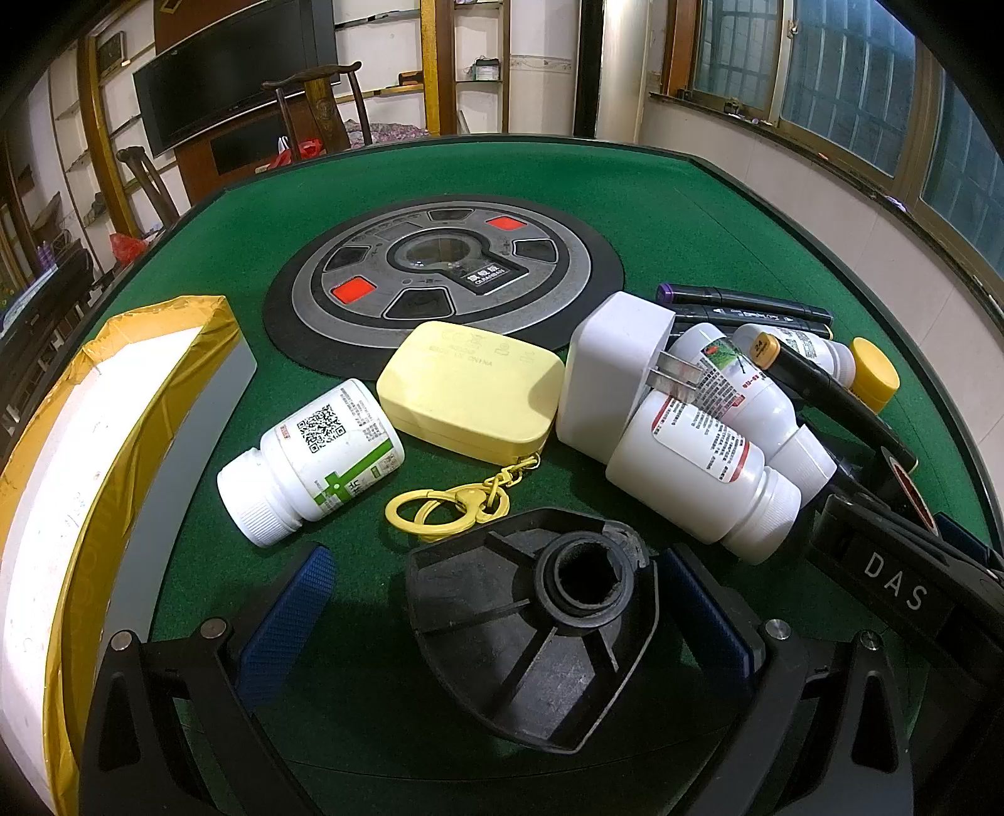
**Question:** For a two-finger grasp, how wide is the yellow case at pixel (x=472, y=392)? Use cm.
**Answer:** 6.3 cm

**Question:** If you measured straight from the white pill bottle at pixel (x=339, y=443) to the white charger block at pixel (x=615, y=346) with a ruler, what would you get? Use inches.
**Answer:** 3.4 in

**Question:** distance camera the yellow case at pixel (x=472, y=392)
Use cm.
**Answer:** 13.1 cm

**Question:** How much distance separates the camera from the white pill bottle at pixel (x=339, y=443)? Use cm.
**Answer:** 11.4 cm

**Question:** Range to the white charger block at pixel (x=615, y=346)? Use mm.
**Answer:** 99 mm

